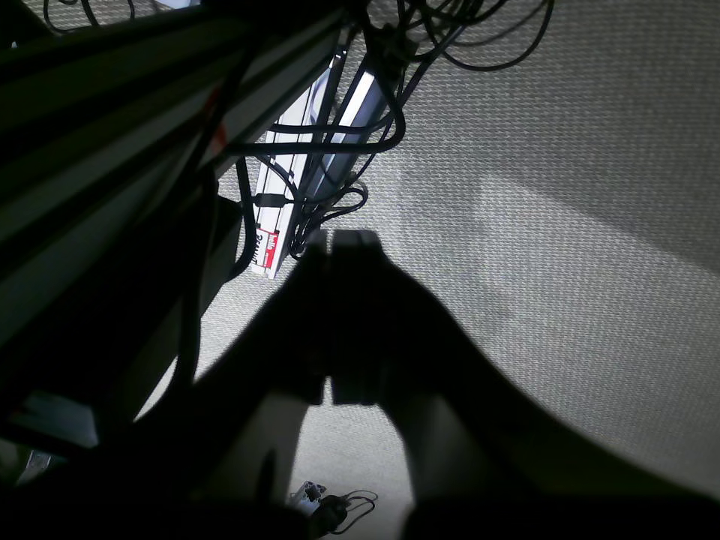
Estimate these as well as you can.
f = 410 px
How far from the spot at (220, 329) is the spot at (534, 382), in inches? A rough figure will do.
roughly 25in
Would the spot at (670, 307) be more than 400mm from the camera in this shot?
yes
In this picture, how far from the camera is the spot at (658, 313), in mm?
roughly 685mm
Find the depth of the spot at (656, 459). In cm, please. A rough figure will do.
roughly 90cm
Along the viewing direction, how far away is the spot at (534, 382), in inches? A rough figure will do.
roughly 32in
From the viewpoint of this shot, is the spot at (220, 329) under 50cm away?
no
